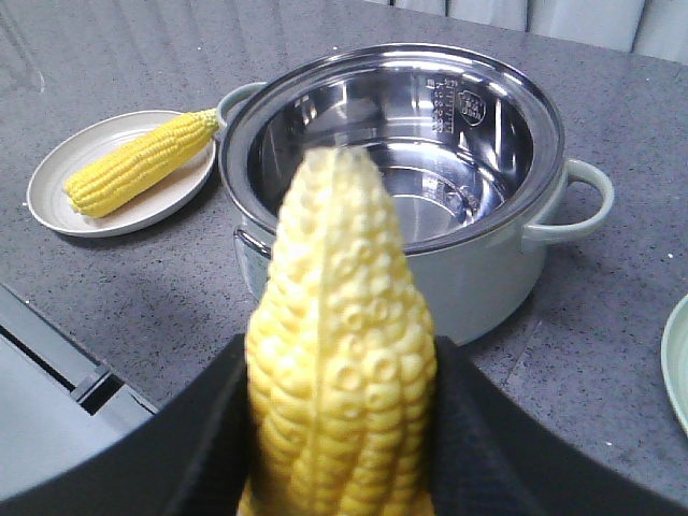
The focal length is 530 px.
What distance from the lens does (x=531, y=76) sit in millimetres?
626

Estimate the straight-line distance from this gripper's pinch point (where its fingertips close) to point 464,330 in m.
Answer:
0.25

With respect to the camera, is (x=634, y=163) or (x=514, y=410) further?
(x=634, y=163)

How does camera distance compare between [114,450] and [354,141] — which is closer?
[114,450]

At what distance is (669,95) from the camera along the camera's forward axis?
1.916 feet

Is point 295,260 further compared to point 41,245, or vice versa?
point 41,245

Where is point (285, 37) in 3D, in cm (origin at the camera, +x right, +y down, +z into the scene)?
(-8.5, -29.3, 77.2)

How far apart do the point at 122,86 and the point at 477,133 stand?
0.52m

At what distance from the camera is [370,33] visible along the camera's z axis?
2.490ft

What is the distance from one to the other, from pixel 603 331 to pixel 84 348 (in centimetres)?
42.8

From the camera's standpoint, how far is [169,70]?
29.47 inches

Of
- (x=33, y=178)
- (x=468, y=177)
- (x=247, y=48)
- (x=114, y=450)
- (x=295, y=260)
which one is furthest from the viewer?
(x=247, y=48)

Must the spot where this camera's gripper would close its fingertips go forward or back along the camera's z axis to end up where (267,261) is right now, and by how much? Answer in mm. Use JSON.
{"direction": "forward", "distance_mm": 257}

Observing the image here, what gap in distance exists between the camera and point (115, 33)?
0.86 metres

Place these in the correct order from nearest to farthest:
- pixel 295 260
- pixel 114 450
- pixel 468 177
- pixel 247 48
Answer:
pixel 114 450
pixel 295 260
pixel 468 177
pixel 247 48

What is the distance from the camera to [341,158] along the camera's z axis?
3.90 inches

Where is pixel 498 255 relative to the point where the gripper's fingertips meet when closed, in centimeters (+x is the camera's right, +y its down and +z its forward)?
(9.0, -2.2, 19.4)

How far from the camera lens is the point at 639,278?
433 millimetres

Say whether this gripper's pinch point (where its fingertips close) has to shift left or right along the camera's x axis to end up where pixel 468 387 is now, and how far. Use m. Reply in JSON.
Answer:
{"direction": "right", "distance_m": 0.021}

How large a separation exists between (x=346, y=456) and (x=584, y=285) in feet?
1.30

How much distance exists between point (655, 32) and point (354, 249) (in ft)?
2.27

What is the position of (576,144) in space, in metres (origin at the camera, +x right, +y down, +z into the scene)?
(0.235, -0.098, 0.548)

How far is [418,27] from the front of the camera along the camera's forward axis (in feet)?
2.46

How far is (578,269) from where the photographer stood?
0.45m

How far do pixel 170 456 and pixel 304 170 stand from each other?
5.4 centimetres

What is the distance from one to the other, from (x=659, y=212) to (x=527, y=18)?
36.5 centimetres

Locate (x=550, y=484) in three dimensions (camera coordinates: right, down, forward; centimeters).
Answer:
(2.5, 3.0, 6.6)
